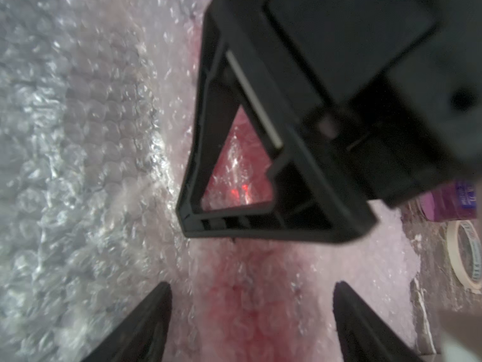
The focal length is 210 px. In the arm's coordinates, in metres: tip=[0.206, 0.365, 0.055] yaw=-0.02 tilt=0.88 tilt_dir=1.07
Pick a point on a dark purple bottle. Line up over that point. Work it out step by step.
Dark purple bottle: pixel (448, 204)
Where the gripper would land: (216, 278)
Gap right in the picture ≈ 0.267 m
Gap up in the picture ≈ 0.061 m
Picture right, in the arm's axes = (cos(yaw), sin(yaw)) = (cos(-0.02), sin(-0.02)) = (1.000, -0.020)
Picture up, in the arm's axes = (-sin(yaw), cos(yaw)) = (0.020, 1.000)
Move = gap right × picture right + gap up × picture up = 0.267 × (1.000, -0.020) + 0.061 × (0.020, 1.000) = (0.268, 0.056) m
Goal = tip + move = (0.206, 0.365) + (0.268, 0.056) = (0.474, 0.421) m
Distance to move = √(0.268² + 0.056²) = 0.274 m
Lined up before moving (within 0.02 m)? 0.274 ≥ 0.02, so no
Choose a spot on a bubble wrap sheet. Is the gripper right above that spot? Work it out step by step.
Bubble wrap sheet: pixel (72, 59)
Where the gripper would land: (216, 278)
Gap right in the picture ≈ -0.093 m
Gap up in the picture ≈ 0.111 m
Picture right, in the arm's axes = (cos(yaw), sin(yaw)) = (cos(-0.02), sin(-0.02)) = (1.000, -0.020)
Picture up, in the arm's axes = (-sin(yaw), cos(yaw)) = (0.020, 1.000)
Move = gap right × picture right + gap up × picture up = -0.093 × (1.000, -0.020) + 0.111 × (0.020, 1.000) = (-0.091, 0.113) m
Goal = tip + move = (0.206, 0.365) + (-0.091, 0.113) = (0.115, 0.478) m
Distance to move = √((-0.091)² + 0.113²) = 0.145 m
Lined up (within 0.02 m)? 0.145 ≥ 0.02, so no
